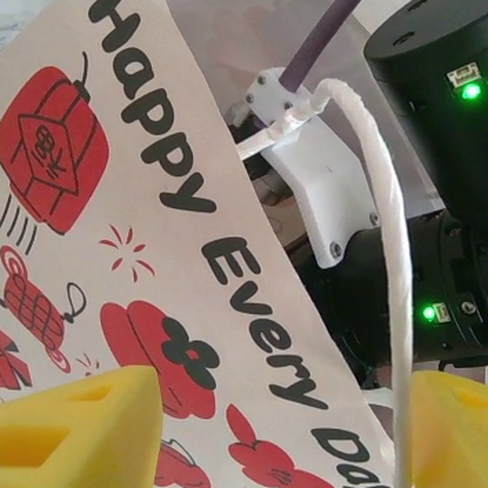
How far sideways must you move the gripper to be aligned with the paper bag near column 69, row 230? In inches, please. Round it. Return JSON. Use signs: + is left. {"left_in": 3}
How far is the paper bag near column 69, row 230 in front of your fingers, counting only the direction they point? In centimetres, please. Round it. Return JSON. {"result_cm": 9}
